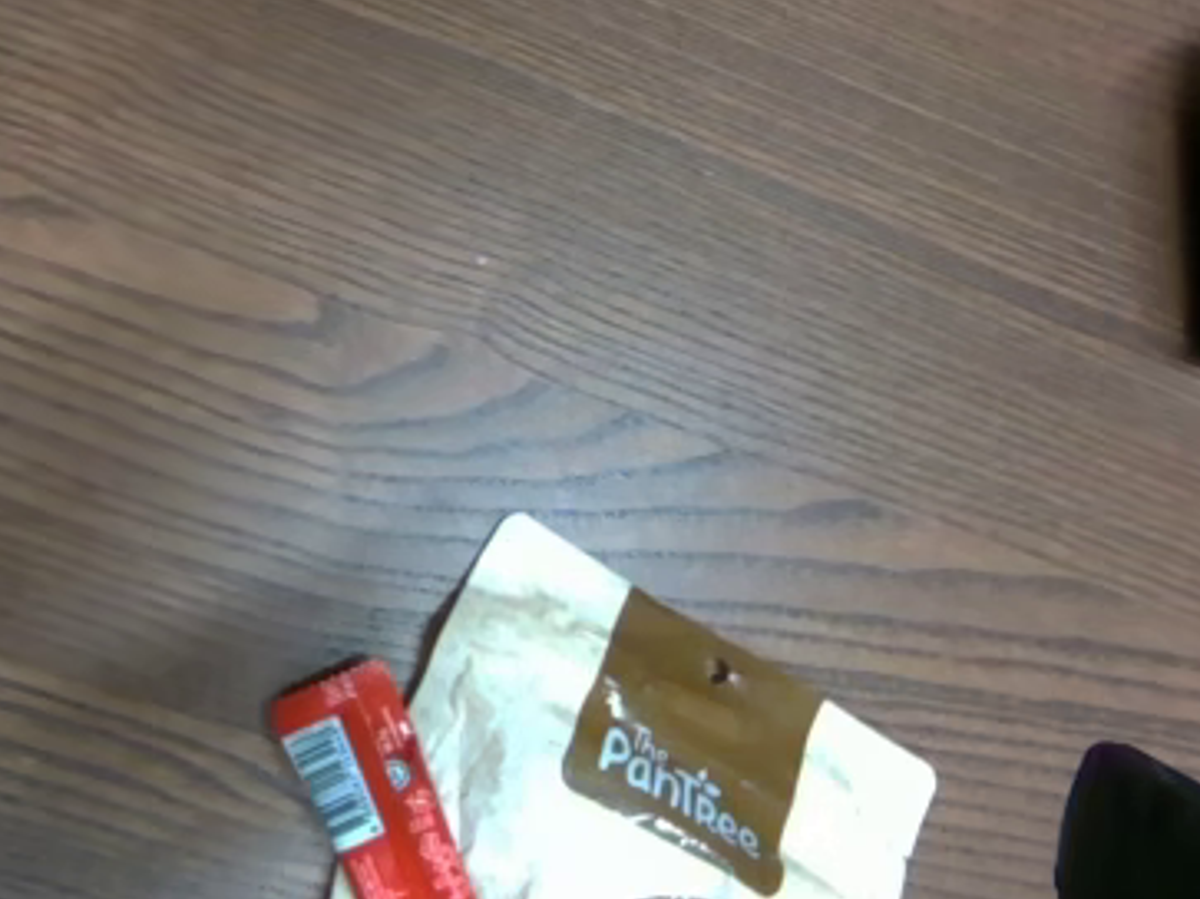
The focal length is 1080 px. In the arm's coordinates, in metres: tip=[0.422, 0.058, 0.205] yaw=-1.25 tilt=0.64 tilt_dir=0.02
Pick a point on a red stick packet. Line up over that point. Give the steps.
Red stick packet: pixel (342, 718)
Spot straight below the gripper: (306, 659)
Offset right in the image ~ 0.009 m
Offset up in the image ~ -0.015 m
Image right, in the arm's axes = (cos(yaw), sin(yaw)) = (cos(-1.25), sin(-1.25)) = (0.315, -0.949)
Image up, in the arm's axes = (-sin(yaw), cos(yaw)) = (0.949, 0.315)
Move = offset right * image right + offset up * image up = 0.009 * (0.315, -0.949) + (-0.015) * (0.949, 0.315) = (-0.011, -0.013) m
Target = tip + move = (0.422, 0.058) + (-0.011, -0.013) = (0.411, 0.045) m
Length of the move = sqrt((-0.011)**2 + (-0.013)**2) = 0.017 m
Lined up before moving (within 0.02 m)? 0.017 < 0.02, so yes
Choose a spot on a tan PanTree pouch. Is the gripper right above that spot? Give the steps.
Tan PanTree pouch: pixel (685, 814)
Spot straight below the gripper: (306, 659)
Offset right in the image ~ 0.101 m
Offset up in the image ~ -0.040 m
Image right, in the arm's axes = (cos(yaw), sin(yaw)) = (cos(-1.25), sin(-1.25)) = (0.315, -0.949)
Image up, in the arm's axes = (-sin(yaw), cos(yaw)) = (0.949, 0.315)
Move = offset right * image right + offset up * image up = 0.101 * (0.315, -0.949) + (-0.040) * (0.949, 0.315) = (-0.006, -0.108) m
Target = tip + move = (0.422, 0.058) + (-0.006, -0.108) = (0.416, -0.050) m
Length of the move = sqrt((-0.006)**2 + (-0.108)**2) = 0.108 m
Lined up (within 0.02 m)? 0.108 >= 0.02, so no
